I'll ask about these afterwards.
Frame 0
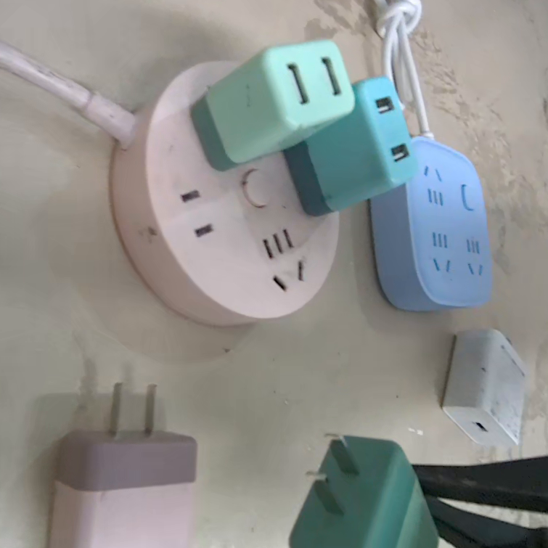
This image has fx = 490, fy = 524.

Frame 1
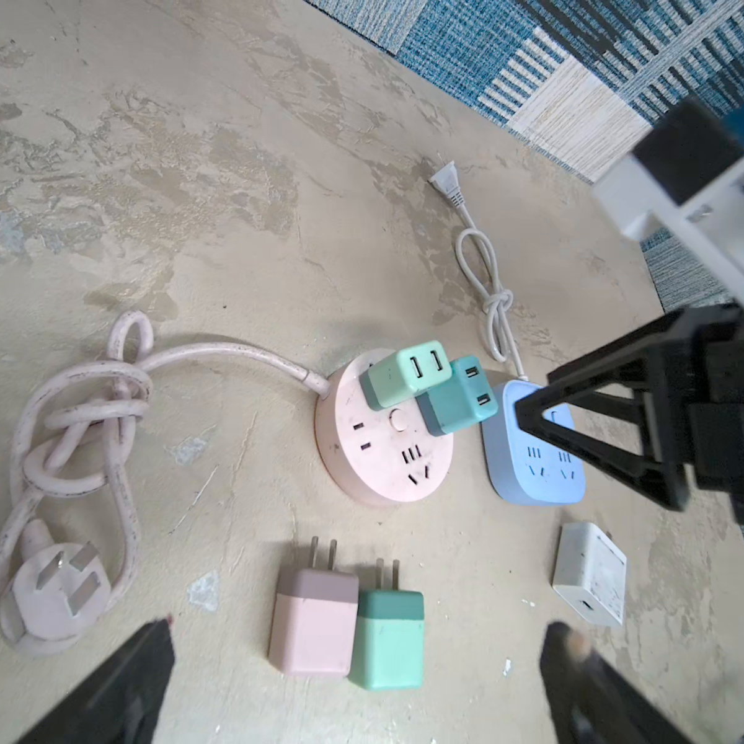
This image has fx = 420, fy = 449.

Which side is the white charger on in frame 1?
right
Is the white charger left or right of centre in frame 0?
right
